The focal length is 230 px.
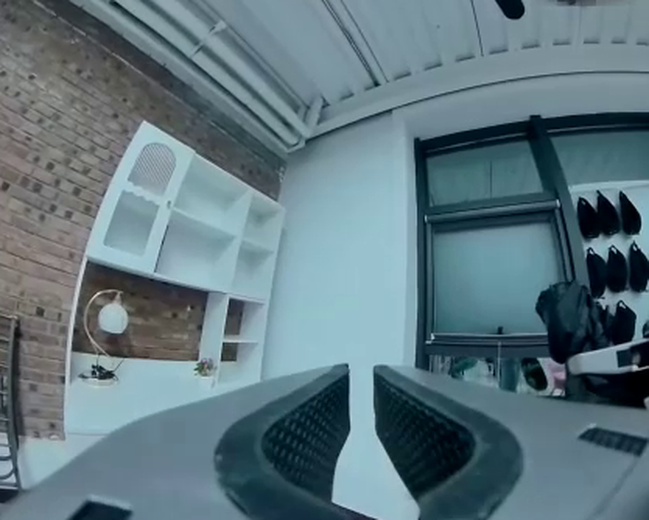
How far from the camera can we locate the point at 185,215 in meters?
1.14

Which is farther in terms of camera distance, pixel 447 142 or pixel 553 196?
pixel 447 142

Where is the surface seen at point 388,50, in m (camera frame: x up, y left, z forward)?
(1.549, -0.421, 1.320)

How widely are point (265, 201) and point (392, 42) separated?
148.4 cm

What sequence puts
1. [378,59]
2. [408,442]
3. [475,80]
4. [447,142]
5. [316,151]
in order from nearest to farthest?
[408,442]
[475,80]
[378,59]
[447,142]
[316,151]

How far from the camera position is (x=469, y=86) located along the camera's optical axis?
1221 millimetres

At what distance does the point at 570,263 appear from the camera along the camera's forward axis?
0.91 m

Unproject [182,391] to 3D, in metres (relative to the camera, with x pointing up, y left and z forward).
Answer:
(-0.655, 0.719, 1.041)

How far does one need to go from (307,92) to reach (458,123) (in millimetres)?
1338

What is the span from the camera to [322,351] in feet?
4.51

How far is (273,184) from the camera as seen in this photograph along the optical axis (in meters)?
2.09

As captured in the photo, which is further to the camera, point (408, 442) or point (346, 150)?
point (346, 150)

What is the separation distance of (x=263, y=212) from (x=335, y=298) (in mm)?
840

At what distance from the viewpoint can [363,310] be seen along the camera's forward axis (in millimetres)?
1301

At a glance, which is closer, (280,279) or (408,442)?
(408,442)

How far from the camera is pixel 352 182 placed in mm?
1643

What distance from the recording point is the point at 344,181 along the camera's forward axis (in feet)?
5.54

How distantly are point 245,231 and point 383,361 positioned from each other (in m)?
1.27

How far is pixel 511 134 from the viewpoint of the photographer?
4.428 feet

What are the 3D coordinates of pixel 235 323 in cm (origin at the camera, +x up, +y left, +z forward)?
(-44.2, 62.5, 161.9)

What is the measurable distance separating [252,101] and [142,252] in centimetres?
125.6

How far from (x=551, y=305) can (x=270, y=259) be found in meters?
1.54

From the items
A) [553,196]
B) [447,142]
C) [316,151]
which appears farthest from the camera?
[316,151]
